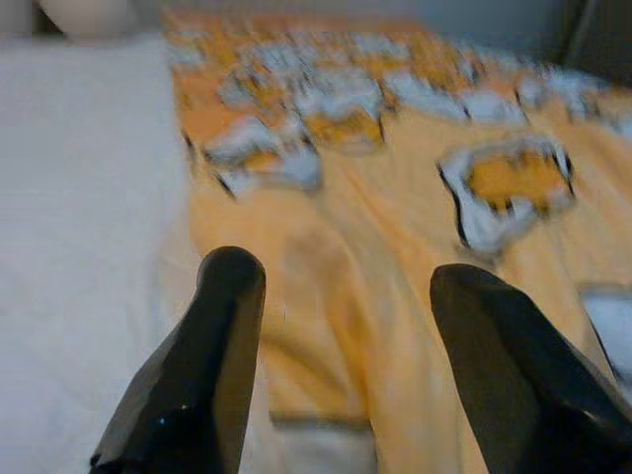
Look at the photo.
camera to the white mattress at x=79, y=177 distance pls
About 41.3 centimetres.
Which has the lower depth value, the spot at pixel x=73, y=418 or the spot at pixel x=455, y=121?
The spot at pixel x=73, y=418.
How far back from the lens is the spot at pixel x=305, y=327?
About 23.4 centimetres.
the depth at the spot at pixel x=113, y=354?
About 24.9 centimetres.
